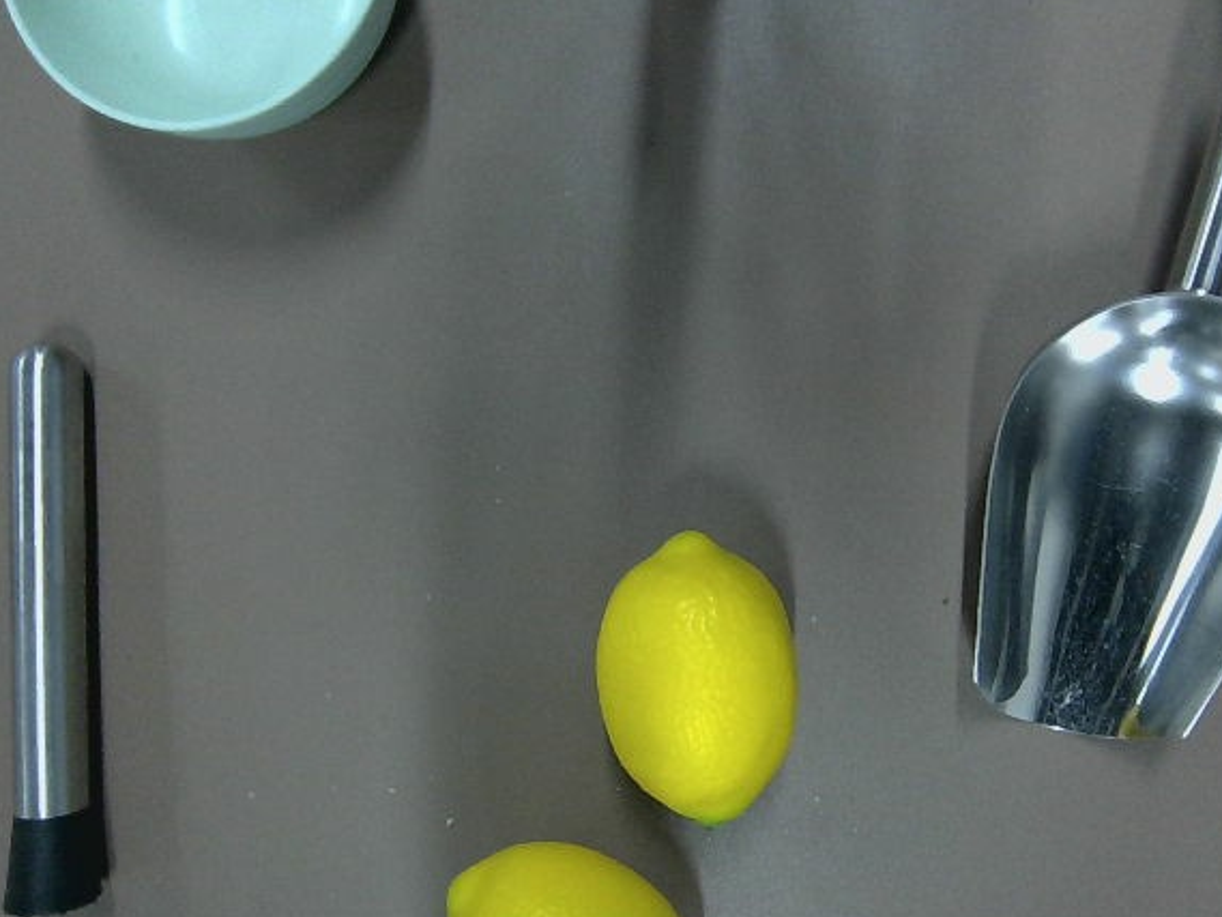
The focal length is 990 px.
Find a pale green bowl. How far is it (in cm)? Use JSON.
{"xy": [215, 59], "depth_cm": 36.6}
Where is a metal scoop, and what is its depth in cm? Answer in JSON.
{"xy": [1156, 482], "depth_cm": 30.9}
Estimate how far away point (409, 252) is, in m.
0.365
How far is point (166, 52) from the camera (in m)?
0.362
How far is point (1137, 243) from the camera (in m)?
0.337
